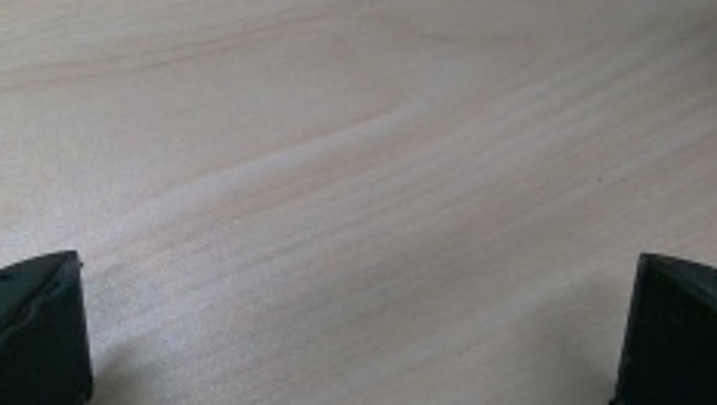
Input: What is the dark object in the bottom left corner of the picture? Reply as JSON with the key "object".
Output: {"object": "gripper finger"}
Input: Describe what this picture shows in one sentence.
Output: Two black gripper fingers are held apart in front of an empty, light-coloured surface with a wood grain pattern.
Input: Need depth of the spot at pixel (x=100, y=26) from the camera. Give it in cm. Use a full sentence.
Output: Measured from the camera, the spot at pixel (x=100, y=26) is 13.8 cm away.
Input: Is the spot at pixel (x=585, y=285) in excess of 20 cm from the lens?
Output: Nope.
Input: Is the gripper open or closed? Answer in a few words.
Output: It is open.
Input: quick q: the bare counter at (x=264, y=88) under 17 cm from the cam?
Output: Yep.
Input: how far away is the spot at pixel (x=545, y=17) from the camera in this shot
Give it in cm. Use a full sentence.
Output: The camera depth at the spot at pixel (x=545, y=17) is 14.8 cm.
